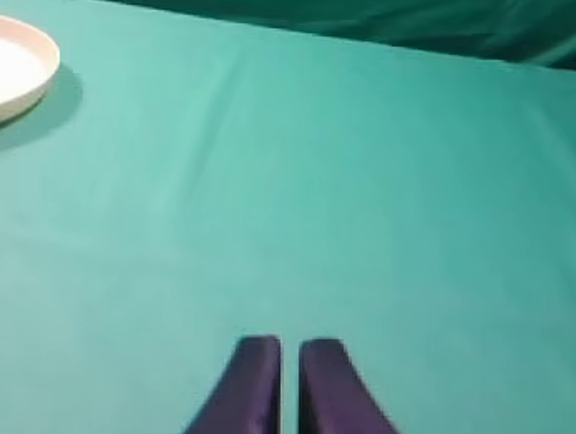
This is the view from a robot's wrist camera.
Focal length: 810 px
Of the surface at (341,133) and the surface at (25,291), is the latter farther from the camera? No.
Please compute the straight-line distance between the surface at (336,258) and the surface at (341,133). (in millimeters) 161 mm.
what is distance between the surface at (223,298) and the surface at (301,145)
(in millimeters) 190 mm.
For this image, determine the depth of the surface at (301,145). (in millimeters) 625 mm.
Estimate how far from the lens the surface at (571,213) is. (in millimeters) 595 mm.
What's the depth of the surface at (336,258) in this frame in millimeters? 516 mm.
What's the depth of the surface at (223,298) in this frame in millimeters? 471 mm.
